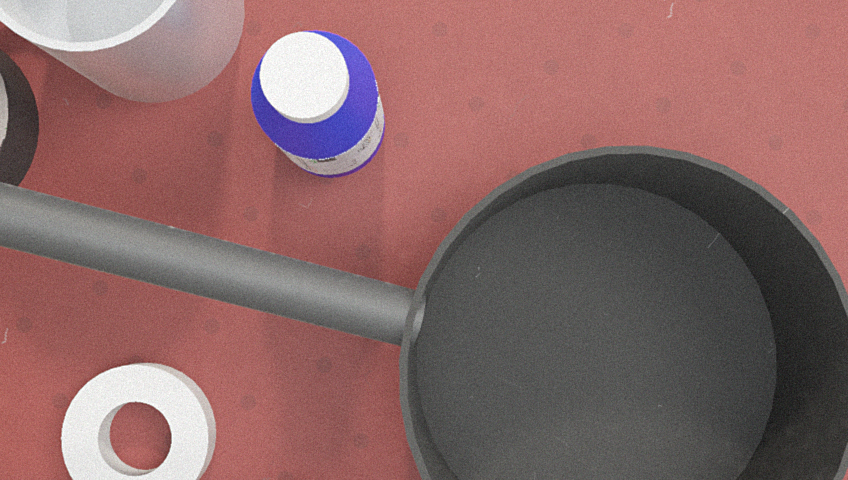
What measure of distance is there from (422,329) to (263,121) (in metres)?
0.13

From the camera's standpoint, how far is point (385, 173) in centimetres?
53.4

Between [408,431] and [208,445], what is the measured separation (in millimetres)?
118

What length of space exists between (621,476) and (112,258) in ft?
0.80

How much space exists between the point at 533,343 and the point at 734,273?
94mm

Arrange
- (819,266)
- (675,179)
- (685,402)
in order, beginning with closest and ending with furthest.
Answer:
1. (819,266)
2. (675,179)
3. (685,402)

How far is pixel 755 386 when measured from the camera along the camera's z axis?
20.65 inches

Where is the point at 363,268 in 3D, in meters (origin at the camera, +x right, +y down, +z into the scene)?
(-0.027, 0.013, 0.532)

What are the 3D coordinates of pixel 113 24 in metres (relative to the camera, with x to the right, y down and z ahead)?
(-0.139, -0.096, 0.534)

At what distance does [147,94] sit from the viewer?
20.28 inches

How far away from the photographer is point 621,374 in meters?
0.53

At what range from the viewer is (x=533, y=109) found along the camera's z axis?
0.54m

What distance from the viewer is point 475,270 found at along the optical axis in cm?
52.8

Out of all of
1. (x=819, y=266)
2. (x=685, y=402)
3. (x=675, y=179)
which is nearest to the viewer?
(x=819, y=266)

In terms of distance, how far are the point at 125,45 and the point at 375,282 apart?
124 mm

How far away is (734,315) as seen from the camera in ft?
1.73

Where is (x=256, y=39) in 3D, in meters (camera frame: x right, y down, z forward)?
(-0.075, -0.090, 0.537)

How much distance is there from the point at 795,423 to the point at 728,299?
6.4cm

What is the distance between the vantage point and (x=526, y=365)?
52.5 centimetres

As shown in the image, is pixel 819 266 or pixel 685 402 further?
pixel 685 402

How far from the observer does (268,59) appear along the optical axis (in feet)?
1.36
